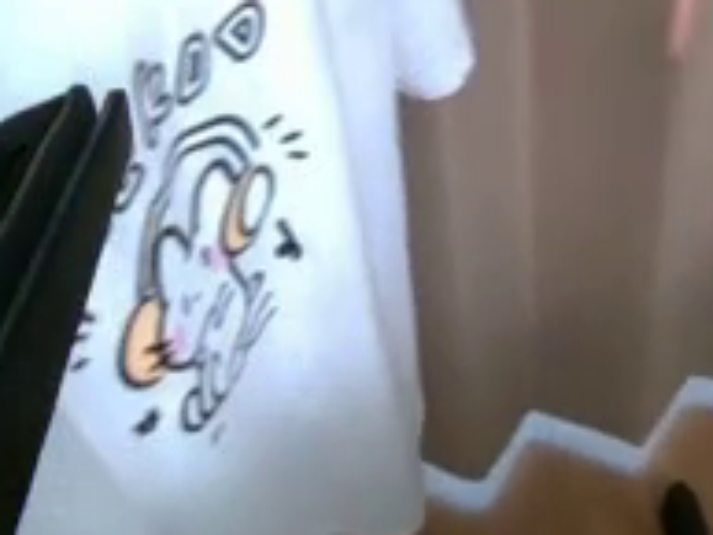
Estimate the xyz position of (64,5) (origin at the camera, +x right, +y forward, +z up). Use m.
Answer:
(-0.113, 0.486, 0.105)

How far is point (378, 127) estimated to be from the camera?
0.771m

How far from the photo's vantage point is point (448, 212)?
105.2 centimetres

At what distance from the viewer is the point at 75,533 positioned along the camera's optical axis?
556mm

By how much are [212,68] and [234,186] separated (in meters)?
0.088

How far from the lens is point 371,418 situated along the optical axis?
0.879 metres

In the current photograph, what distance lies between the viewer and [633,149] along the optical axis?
106.5 cm

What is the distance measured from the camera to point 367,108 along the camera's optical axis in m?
0.747

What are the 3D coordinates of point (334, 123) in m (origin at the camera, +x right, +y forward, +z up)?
(-0.008, 0.714, 0.086)

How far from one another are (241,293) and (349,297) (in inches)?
3.86

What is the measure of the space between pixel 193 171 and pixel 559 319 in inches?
27.99

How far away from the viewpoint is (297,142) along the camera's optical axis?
69.6 centimetres

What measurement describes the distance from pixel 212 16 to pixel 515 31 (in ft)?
1.452

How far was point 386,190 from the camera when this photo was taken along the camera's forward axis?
0.807 m

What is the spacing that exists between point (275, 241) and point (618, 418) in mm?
752

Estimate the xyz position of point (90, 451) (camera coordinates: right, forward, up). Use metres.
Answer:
(-0.114, 0.557, -0.081)

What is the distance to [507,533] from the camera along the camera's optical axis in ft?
4.343

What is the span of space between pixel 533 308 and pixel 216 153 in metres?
0.675
